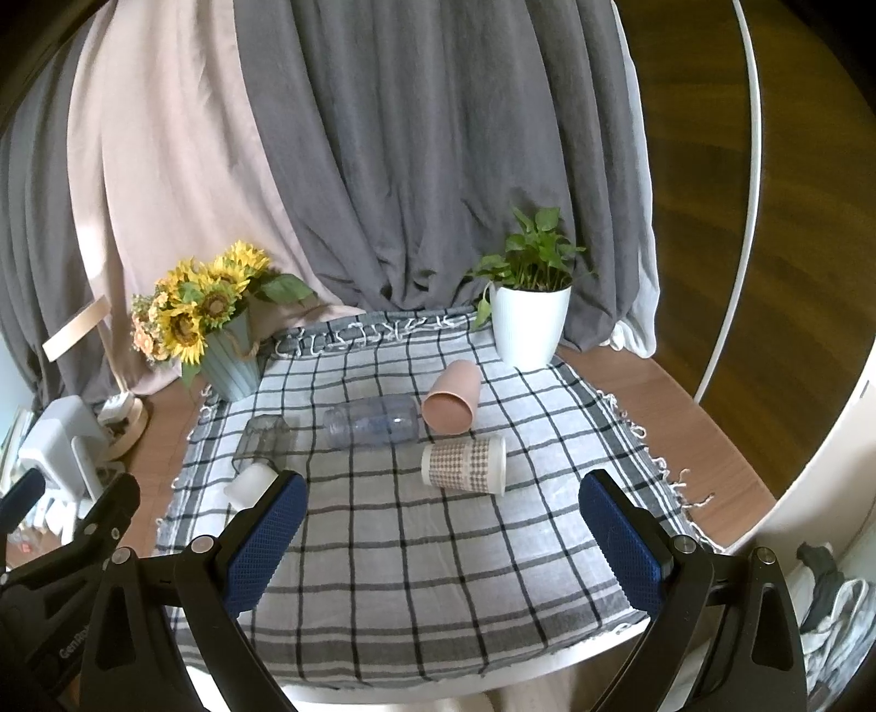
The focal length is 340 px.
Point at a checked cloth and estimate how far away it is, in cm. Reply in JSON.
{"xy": [403, 582], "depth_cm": 29.8}
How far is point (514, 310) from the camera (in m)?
0.511
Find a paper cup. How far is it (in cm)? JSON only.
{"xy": [472, 465], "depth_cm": 35.5}
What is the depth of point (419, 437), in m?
0.467
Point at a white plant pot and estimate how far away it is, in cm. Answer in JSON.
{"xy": [527, 320], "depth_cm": 51.4}
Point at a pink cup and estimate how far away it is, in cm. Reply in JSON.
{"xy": [451, 401], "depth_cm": 47.8}
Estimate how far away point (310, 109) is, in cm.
37.8
